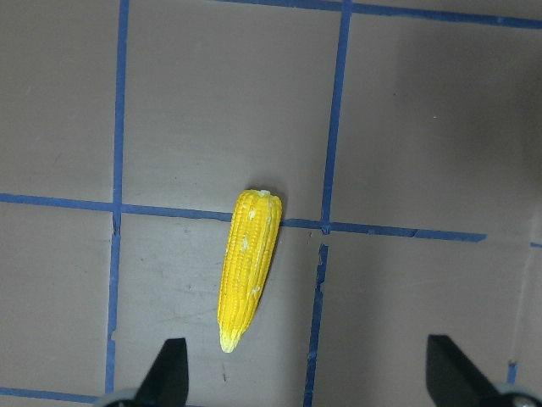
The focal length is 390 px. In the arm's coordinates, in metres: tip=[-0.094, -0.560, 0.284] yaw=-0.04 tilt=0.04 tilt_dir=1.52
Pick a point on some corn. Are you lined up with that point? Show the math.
Corn: pixel (258, 209)
Where the gripper would land: (286, 237)
Error right in the picture ≈ -0.028 m
Error up in the picture ≈ 0.037 m
Picture right, in the arm's axes = (cos(yaw), sin(yaw)) = (cos(-0.04), sin(-0.04)) = (0.999, -0.040)
Picture up, in the arm's axes = (-sin(yaw), cos(yaw)) = (0.040, 0.999)
Move = error right · picture right + error up · picture up = -0.028 · (0.999, -0.040) + 0.037 · (0.040, 0.999) = (-0.026, 0.038) m
New position = tip + move = (-0.094, -0.560) + (-0.026, 0.038) = (-0.120, -0.522) m
Length of the move = √((-0.026)² + 0.038²) = 0.046 m
Lined up (within 0.02 m)? 0.046 ≥ 0.02, so no
